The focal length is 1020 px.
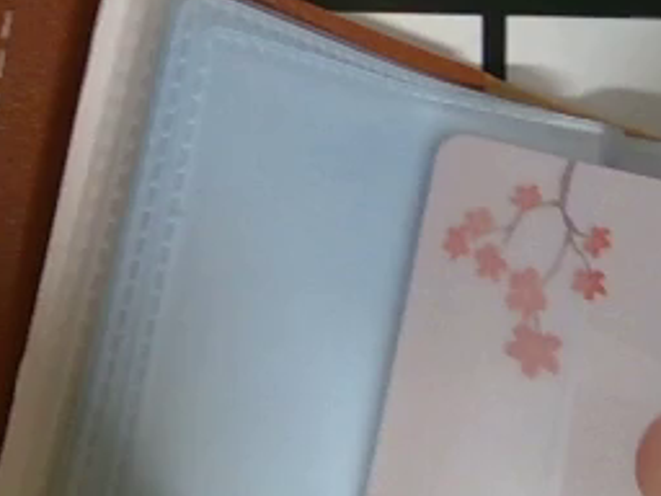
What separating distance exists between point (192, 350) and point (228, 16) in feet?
0.094

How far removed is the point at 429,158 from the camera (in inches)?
4.06

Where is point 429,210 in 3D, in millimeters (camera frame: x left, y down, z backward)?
(-9, -4, -104)

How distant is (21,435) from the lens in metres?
0.082

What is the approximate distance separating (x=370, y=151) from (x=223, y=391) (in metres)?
0.027

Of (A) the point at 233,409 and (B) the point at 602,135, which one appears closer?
(A) the point at 233,409

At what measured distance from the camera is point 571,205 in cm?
11.2

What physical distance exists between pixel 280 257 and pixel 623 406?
0.045 metres

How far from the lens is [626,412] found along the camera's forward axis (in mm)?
116

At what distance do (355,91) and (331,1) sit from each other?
1.4 centimetres

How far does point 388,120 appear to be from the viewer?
99 mm

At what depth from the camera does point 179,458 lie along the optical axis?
89 millimetres

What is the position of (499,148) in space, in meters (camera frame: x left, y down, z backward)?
(-0.017, -0.010, -0.107)

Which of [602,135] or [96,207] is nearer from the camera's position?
[96,207]

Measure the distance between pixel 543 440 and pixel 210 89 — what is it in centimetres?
5.3

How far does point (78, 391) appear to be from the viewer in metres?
0.083

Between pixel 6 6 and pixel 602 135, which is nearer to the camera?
pixel 6 6

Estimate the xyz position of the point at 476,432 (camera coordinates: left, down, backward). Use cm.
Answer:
(-1.4, 1.9, -10.7)

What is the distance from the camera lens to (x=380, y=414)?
0.102 meters

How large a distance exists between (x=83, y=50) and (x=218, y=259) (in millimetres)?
21

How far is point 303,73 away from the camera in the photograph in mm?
92
